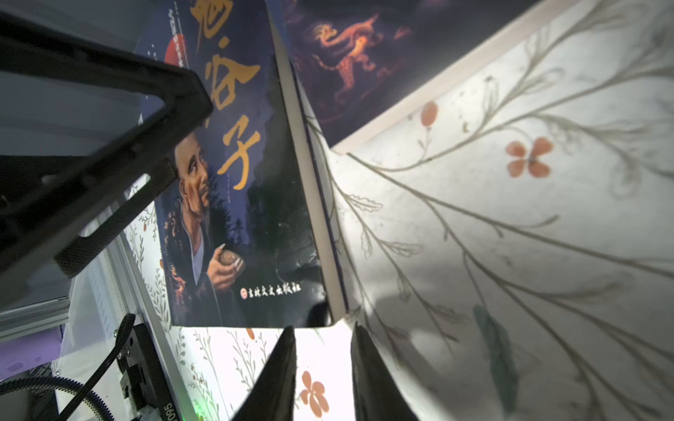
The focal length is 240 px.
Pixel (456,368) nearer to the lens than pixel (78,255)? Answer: Yep
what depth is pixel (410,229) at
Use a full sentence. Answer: In camera coordinates, pixel (410,229) has a depth of 8.7 cm.
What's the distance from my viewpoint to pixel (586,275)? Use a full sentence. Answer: Pixel (586,275) sits 6.3 cm from the camera.
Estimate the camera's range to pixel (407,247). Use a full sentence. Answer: By my estimate, pixel (407,247) is 8.8 cm from the camera.
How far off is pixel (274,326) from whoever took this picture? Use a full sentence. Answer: The distance from the camera to pixel (274,326) is 10.8 cm.
